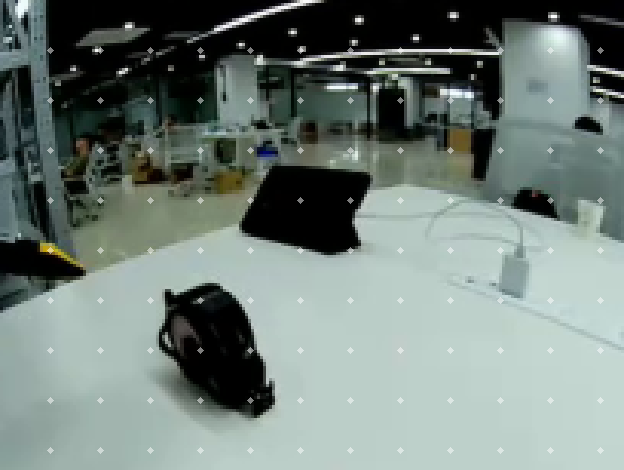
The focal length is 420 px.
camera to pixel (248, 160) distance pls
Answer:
4881 mm
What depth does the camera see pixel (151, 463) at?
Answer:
245 mm
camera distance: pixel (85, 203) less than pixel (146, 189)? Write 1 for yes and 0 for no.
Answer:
1
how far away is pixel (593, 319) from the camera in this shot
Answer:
441 mm
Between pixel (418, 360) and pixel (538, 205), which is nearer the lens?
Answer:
Pixel (418, 360)
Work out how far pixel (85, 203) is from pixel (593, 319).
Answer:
4617 mm
